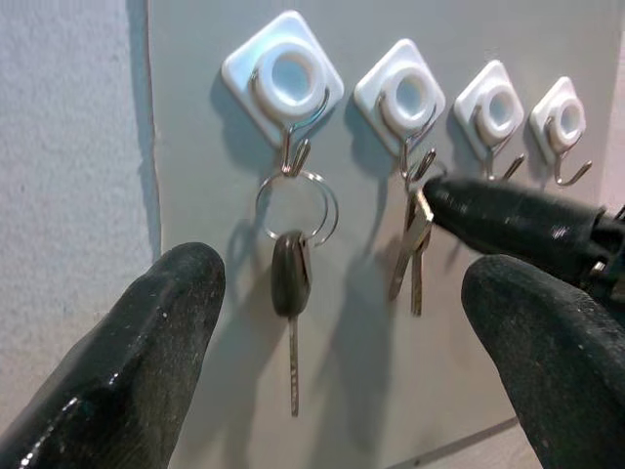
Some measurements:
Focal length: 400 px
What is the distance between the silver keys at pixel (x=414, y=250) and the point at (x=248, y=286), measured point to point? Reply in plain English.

Taking depth into account, the silver keys at pixel (x=414, y=250) and the point at (x=248, y=286) are 7.9 cm apart.

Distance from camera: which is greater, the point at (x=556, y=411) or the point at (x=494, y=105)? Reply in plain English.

Of the point at (x=556, y=411) and the point at (x=494, y=105), the one with the larger depth is the point at (x=494, y=105).

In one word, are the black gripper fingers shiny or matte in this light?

Shiny

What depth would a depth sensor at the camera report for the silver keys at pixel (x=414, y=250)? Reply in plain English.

From the viewpoint of this photo, the silver keys at pixel (x=414, y=250) is 18.8 cm away.

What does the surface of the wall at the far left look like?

Pale and slightly rough

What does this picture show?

Black gripper fingers reach toward a row of white hooks on a grey panel, with keys hanging from some of the hooks.

